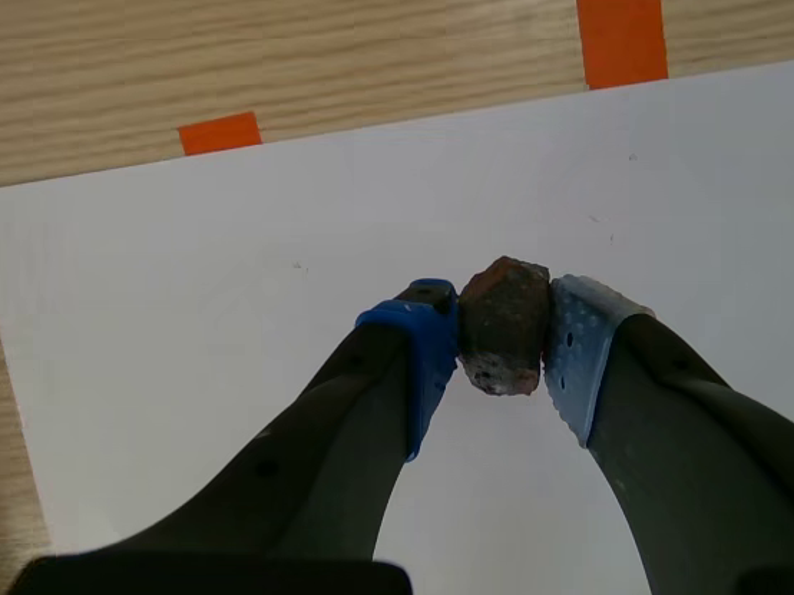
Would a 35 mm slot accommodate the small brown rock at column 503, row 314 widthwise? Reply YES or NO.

YES

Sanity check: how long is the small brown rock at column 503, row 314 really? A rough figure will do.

35 mm

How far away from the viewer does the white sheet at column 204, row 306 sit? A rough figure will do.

144 mm

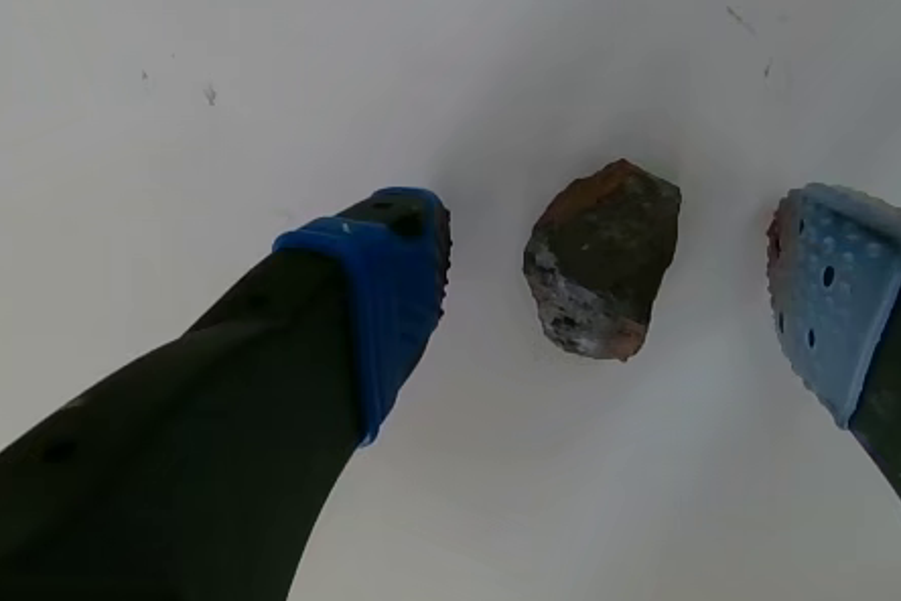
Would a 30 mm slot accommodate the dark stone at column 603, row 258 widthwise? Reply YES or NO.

YES

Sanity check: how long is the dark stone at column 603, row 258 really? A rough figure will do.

28 mm

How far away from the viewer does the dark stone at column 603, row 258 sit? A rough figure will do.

106 mm

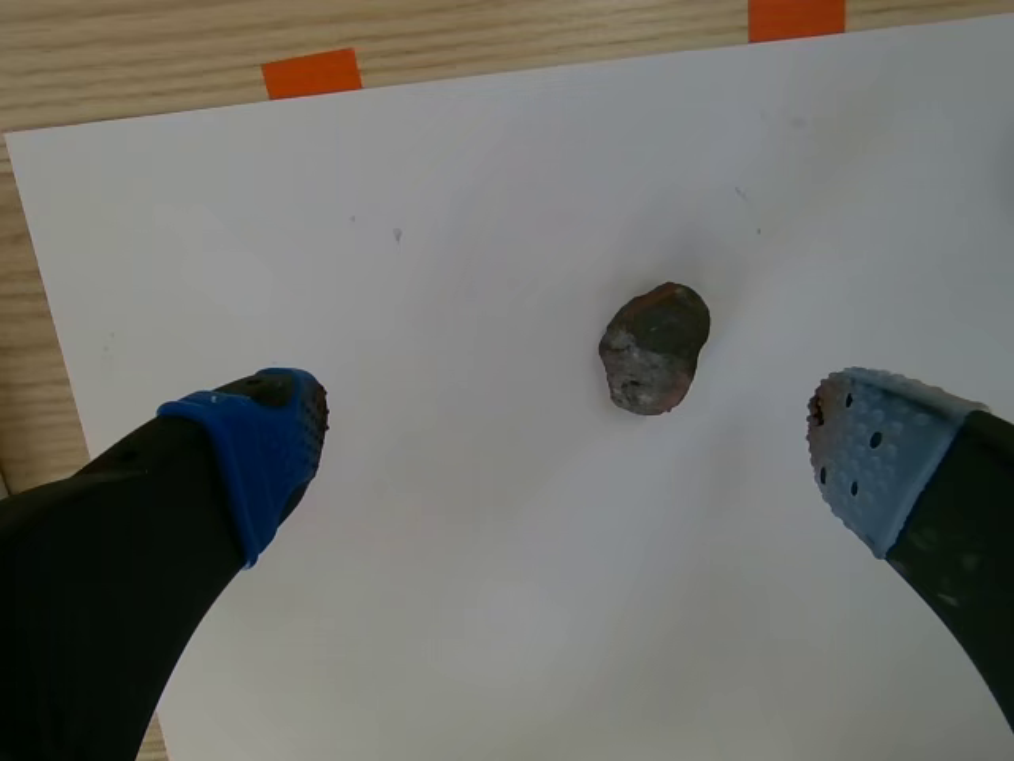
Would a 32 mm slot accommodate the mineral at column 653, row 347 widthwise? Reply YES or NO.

YES

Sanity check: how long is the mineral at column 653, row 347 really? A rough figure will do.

28 mm

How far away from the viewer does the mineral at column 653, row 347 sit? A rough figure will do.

126 mm

